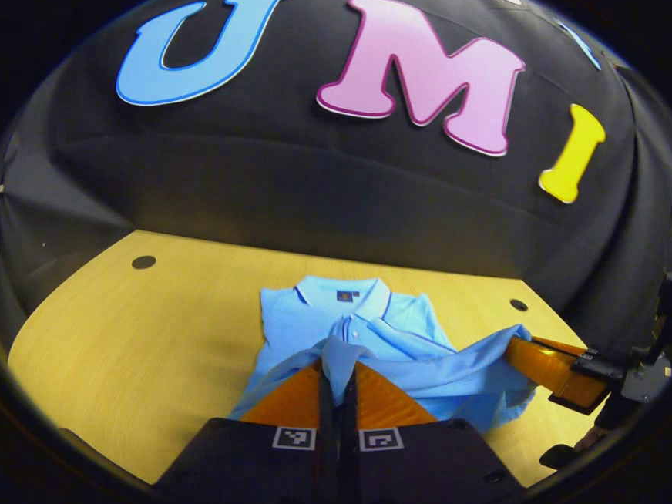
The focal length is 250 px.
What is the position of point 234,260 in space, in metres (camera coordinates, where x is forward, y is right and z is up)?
(0.449, -0.194, -0.019)

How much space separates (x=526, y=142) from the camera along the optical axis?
1.084 ft

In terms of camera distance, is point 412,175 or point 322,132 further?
point 412,175

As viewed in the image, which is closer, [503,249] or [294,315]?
[294,315]

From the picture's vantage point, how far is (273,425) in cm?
6.2

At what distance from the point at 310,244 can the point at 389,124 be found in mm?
295

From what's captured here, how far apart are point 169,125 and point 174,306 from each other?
329 mm

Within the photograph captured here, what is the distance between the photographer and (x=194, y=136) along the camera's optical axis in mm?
316

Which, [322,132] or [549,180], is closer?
[322,132]

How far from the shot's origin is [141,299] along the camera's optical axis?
291mm

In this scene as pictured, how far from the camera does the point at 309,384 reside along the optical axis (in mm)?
104

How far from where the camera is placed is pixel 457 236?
48.4cm

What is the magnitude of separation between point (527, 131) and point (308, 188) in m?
0.45

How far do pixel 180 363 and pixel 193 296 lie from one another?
0.14m

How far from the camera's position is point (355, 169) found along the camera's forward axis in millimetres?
383

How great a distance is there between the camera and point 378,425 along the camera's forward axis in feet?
0.23

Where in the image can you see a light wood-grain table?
(142,341)

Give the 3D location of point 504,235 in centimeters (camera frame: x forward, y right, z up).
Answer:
(48.2, 38.9, 4.5)
